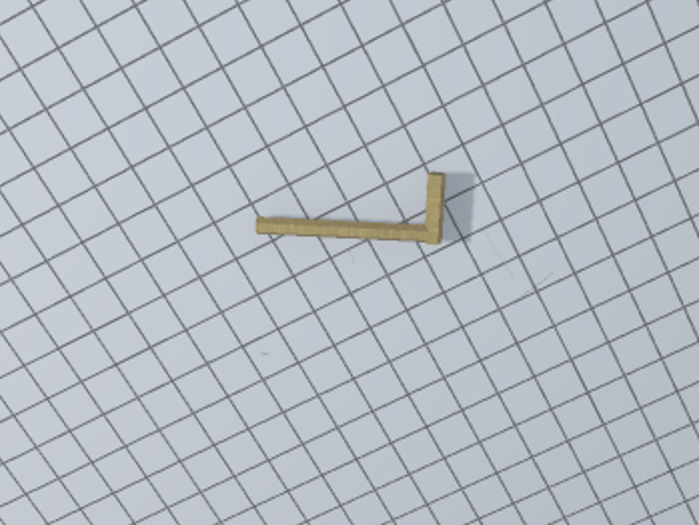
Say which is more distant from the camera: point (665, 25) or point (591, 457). Point (591, 457), it's more distant.
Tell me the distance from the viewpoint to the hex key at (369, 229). The depth is 34.9 centimeters.
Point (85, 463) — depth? It's 40.1 centimeters away.
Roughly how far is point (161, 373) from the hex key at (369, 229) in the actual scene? About 11.6 centimeters, straight-line.
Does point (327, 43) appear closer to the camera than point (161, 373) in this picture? yes
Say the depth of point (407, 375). About 37.6 centimeters.
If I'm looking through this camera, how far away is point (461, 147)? The depth is 34.2 centimeters.
